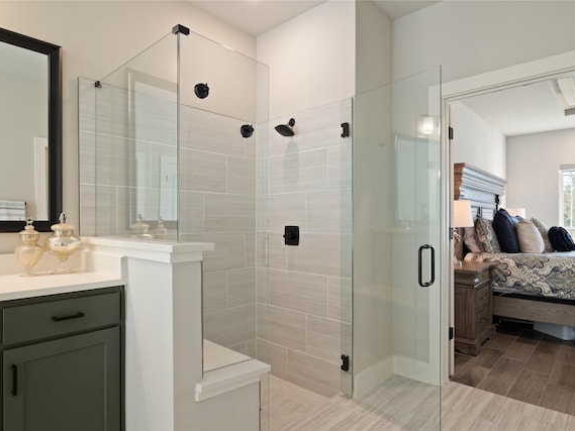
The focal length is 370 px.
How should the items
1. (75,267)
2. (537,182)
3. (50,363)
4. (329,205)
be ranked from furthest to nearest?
1. (537,182)
2. (329,205)
3. (75,267)
4. (50,363)

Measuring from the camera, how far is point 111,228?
2.00 m

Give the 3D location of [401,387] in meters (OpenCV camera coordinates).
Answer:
(0.69, 1.03, 2.19)

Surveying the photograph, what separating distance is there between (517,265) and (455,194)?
960mm

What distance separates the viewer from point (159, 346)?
146 centimetres

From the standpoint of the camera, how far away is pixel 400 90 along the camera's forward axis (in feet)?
6.90

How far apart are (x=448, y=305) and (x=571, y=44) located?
1.84m

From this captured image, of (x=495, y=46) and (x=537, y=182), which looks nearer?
(x=495, y=46)

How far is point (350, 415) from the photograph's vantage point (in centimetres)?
223

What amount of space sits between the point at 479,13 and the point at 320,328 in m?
2.38

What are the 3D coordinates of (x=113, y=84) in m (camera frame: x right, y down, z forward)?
(-0.97, -0.73, 2.07)

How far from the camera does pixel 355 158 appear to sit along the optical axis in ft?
7.71

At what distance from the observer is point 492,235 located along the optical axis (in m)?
4.26

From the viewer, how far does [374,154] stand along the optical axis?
2.25 m

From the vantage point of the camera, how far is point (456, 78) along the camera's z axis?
2542mm

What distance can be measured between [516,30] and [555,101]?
3192 millimetres

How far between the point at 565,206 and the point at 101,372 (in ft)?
24.3

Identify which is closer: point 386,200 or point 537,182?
point 386,200

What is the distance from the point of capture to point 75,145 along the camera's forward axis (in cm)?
213

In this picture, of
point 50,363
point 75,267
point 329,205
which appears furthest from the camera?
point 329,205

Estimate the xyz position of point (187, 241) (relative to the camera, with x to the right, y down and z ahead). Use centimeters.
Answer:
(-40, 11, 149)

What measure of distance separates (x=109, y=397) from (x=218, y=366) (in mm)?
533

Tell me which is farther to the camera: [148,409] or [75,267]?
[75,267]
